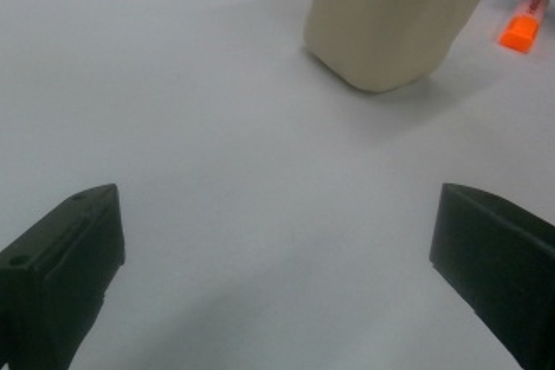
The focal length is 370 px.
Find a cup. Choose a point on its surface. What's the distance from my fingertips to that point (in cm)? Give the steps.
Where the fingertips would meet: pixel (274, 199), depth ≈ 11.2 cm
Cup: pixel (389, 27), depth ≈ 20.2 cm
Forward = object depth - fingertip depth = 20.2 - 11.2 = 9.0 cm
Right of the fingertips ≈ 7.3 cm
Down from the fingertips ≈ -9.0 cm
Distance = √(forward² + right² + down²) = √(9.0² + 7.3² + (-9.0)²) = 14.7 cm
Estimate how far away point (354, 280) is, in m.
0.152
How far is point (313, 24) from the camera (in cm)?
24.5
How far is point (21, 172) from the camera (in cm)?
16.9
